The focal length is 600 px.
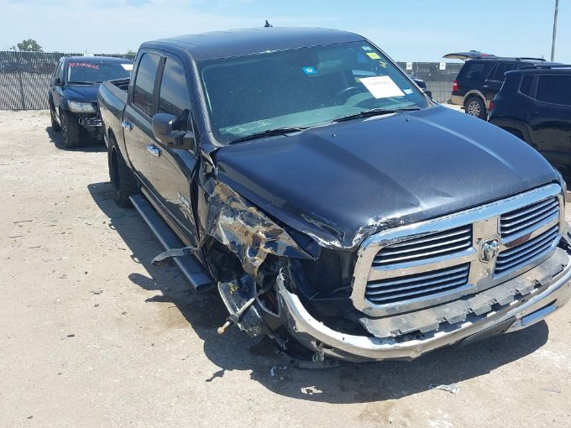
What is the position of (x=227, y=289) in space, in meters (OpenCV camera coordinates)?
(-0.36, 0.48, 3.78)

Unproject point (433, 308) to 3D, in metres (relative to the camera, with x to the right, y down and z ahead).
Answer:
(0.81, 0.52, 3.25)

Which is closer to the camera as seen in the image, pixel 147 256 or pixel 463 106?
pixel 147 256

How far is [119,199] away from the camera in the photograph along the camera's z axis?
302 inches

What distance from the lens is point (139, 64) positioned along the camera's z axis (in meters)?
6.11

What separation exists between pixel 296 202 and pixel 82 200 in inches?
224

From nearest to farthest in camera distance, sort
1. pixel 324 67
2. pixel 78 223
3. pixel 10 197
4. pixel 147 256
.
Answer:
pixel 324 67
pixel 147 256
pixel 78 223
pixel 10 197

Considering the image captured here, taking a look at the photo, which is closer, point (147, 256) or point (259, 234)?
point (259, 234)

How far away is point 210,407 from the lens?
3526 millimetres

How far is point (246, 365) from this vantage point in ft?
13.0

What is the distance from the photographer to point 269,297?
139 inches

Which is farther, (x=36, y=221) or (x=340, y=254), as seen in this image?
(x=36, y=221)

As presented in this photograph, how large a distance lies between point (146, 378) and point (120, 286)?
5.38ft

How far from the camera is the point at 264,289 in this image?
11.4 feet

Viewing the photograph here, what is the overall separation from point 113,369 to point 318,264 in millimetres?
1653

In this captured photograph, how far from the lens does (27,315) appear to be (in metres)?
4.83

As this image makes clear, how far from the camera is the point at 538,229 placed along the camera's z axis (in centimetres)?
359

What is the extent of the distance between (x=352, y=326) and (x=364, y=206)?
656mm

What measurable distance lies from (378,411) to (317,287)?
80 cm

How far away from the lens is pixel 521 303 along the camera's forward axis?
11.2 feet

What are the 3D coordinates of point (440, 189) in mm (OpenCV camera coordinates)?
(855, -137, 3274)

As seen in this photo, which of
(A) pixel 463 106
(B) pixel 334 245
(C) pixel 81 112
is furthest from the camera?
(A) pixel 463 106

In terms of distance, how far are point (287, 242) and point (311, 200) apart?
0.88ft
